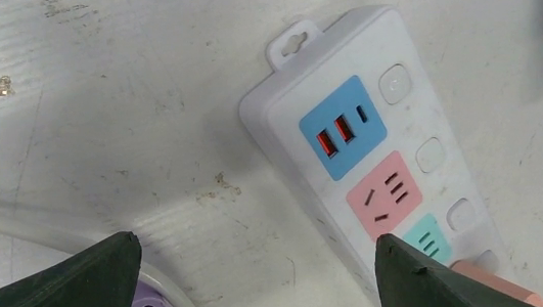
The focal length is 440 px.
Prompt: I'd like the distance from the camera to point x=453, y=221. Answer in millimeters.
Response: 229 mm.

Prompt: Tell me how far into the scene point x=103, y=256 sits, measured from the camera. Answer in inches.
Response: 5 in.

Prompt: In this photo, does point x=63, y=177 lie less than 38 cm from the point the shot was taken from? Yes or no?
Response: Yes.

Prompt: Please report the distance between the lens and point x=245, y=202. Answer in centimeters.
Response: 21 cm.

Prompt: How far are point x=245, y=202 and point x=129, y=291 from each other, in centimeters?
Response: 9 cm.

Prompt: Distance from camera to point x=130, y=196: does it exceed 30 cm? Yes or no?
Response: No.

